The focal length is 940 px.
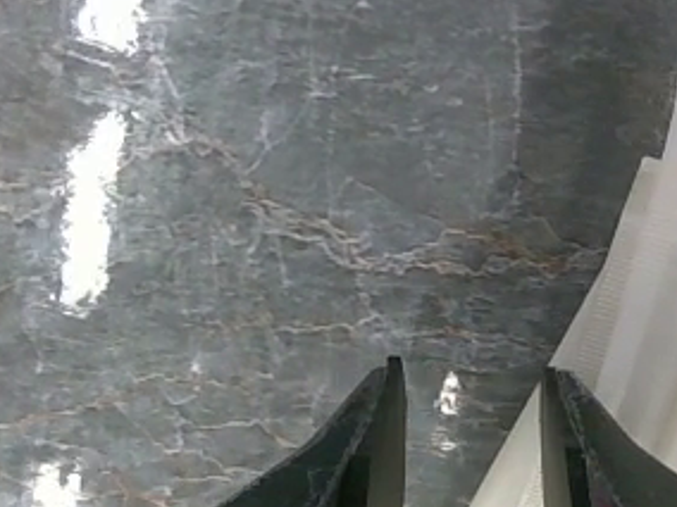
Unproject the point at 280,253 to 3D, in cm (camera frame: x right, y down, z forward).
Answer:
(-0.9, 0.0, 15.7)

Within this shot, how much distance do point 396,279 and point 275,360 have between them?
0.027 m

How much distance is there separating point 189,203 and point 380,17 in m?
0.043

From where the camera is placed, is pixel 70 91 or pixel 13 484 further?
pixel 13 484

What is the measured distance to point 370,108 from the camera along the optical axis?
0.474 ft

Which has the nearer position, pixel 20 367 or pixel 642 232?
pixel 642 232

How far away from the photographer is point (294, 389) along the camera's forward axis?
0.549 feet

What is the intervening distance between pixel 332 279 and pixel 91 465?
0.200ft

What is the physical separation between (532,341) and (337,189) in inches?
1.65

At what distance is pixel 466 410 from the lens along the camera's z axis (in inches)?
6.44

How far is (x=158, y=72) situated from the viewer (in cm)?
14.7

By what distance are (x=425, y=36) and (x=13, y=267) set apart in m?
0.080

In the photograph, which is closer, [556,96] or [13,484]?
[556,96]

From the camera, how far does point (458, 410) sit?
0.164m

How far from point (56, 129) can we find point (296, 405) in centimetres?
6.1

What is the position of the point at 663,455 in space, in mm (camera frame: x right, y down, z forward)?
(56, 35, 154)

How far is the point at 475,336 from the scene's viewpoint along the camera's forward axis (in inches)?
6.21

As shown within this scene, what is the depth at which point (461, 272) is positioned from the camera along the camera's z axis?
153 mm

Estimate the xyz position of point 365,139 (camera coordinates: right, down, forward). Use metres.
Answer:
(0.005, -0.018, 0.146)

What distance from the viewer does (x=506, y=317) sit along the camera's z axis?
155mm

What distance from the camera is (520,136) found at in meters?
0.142
